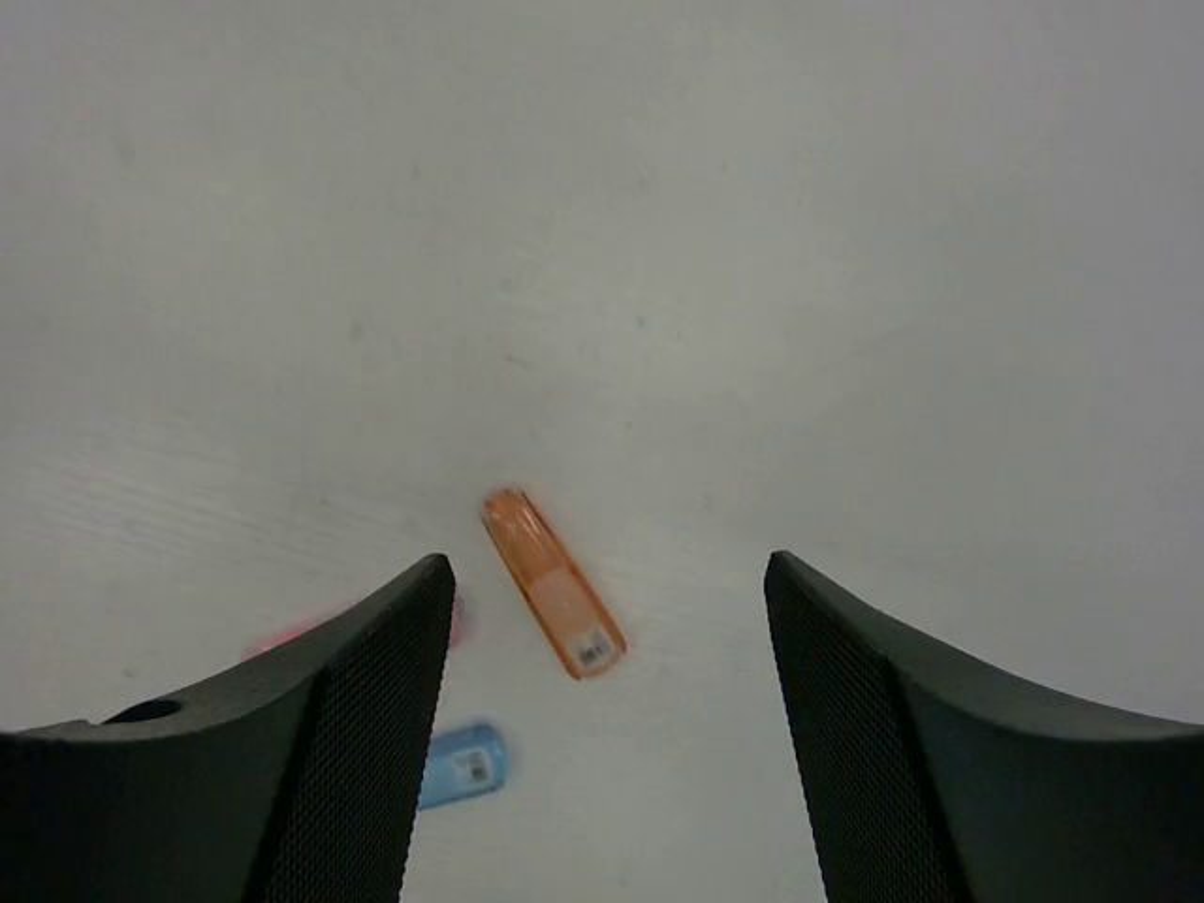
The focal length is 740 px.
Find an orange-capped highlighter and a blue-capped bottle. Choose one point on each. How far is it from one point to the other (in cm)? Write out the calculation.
Orange-capped highlighter: at (570, 612), depth: about 29.7 cm
Blue-capped bottle: at (465, 760), depth: about 29.8 cm
Difference across the image: about 7.4 cm
Depth difference = 29.8 - 29.7 = 0.1 cm
Total distance = sqrt(difference across the image^2 + depth difference^2) = sqrt(7.4^2 + 0.1^2) = 7.4 cm
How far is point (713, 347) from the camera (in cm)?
30.8
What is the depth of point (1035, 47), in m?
0.316
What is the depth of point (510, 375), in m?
0.296
